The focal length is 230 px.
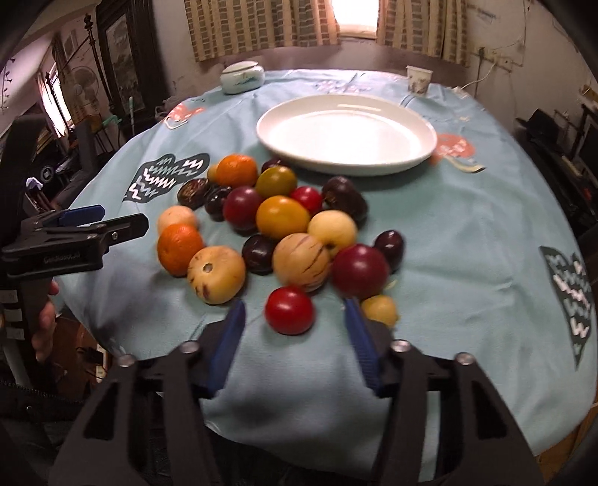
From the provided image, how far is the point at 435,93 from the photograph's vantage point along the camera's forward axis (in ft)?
1.565

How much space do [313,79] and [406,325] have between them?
70.4 cm

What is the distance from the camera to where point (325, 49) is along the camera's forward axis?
0.891 metres

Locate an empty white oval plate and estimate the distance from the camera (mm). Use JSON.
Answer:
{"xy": [347, 135], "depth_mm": 304}

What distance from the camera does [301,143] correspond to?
0.973ft

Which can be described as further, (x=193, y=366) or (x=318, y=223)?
(x=318, y=223)

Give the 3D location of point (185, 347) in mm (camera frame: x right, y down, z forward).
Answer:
(-41, 38, 73)

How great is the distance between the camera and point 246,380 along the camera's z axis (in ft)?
0.420

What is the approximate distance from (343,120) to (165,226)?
312mm

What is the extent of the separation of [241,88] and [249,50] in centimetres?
78.6

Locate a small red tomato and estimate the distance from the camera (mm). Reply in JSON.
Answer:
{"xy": [289, 309], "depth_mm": 137}

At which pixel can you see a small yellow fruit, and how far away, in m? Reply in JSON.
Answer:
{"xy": [379, 309], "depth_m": 0.134}

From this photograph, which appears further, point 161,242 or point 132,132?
point 132,132

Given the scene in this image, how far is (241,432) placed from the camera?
104mm

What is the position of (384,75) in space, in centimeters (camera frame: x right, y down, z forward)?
(29.2, -56.3, 57.1)

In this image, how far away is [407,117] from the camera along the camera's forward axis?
304 millimetres

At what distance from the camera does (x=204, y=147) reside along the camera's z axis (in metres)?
0.340

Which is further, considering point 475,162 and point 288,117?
point 288,117

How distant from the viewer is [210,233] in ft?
0.708
